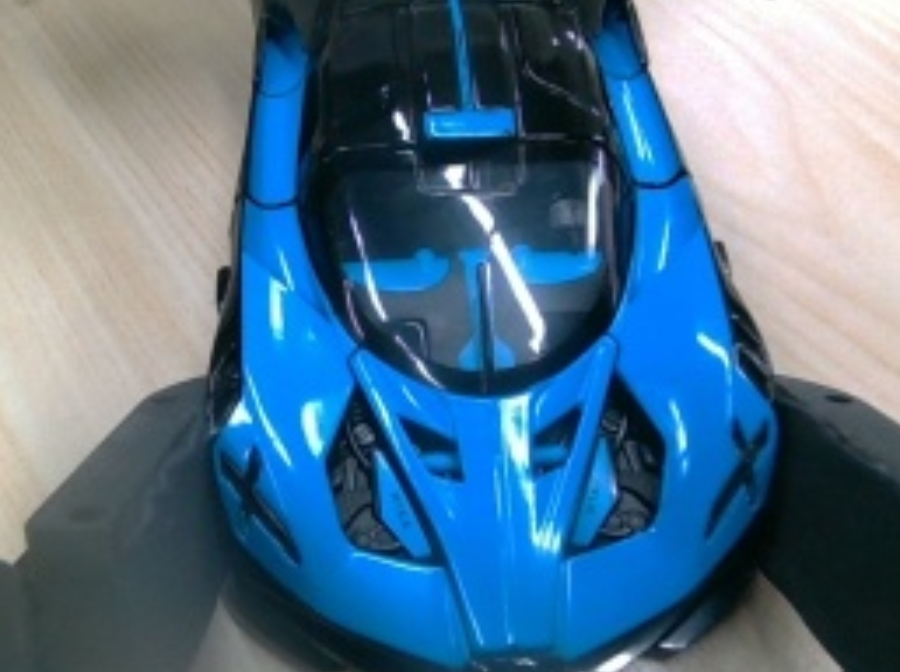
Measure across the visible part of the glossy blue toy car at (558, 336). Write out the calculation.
Real size ~ 5.9 cm
Endpoints: (218, 336), (758, 336)
Apparent size = 758 - 218 = 540 px
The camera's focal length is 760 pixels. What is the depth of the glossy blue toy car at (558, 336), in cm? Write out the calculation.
Depth = focal length * real size / apparent size = 760 * 5.9 / 540 = 8.3 cm
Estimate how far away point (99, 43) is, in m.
0.159
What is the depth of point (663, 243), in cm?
8.8
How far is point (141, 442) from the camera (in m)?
0.075
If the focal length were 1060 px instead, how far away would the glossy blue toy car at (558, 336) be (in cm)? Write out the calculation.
Depth = focal length * real size / apparent size = 1060 * 5.9 / 540 = 11.6 cm
